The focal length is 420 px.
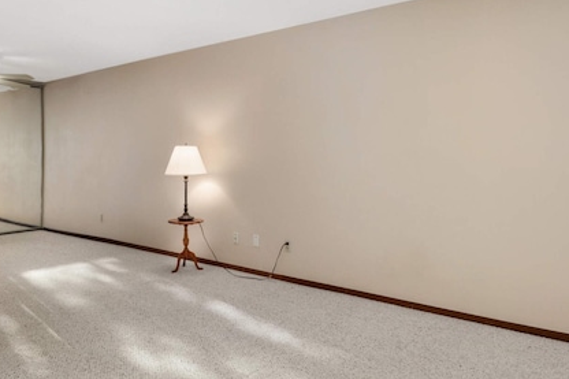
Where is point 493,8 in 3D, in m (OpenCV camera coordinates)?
(1.43, -1.24, 2.78)

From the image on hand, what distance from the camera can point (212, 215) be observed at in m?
4.52

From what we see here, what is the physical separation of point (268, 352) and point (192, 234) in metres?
2.43

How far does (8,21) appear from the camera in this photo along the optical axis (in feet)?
12.0

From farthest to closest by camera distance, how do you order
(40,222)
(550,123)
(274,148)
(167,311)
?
1. (40,222)
2. (274,148)
3. (167,311)
4. (550,123)

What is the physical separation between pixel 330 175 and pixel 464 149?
3.70 ft

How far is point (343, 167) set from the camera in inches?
139

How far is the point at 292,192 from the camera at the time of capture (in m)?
3.88

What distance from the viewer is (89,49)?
4653mm

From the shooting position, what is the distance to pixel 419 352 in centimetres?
251

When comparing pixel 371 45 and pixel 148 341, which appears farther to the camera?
pixel 371 45

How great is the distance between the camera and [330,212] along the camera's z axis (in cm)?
365

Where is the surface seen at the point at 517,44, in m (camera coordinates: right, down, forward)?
(1.55, -0.96, 2.70)

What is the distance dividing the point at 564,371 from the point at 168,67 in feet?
14.8

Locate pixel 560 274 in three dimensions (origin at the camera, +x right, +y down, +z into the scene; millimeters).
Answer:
(1745, 533, 2637)

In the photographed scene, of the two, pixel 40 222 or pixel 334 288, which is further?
pixel 40 222

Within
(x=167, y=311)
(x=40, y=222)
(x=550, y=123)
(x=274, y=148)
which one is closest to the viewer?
(x=550, y=123)

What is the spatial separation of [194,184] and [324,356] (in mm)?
2707

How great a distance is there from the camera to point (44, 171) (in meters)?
6.63

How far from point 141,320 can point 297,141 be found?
191cm

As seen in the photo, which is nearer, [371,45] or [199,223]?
[371,45]

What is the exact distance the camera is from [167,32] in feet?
13.1

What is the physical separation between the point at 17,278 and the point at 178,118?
86.3 inches
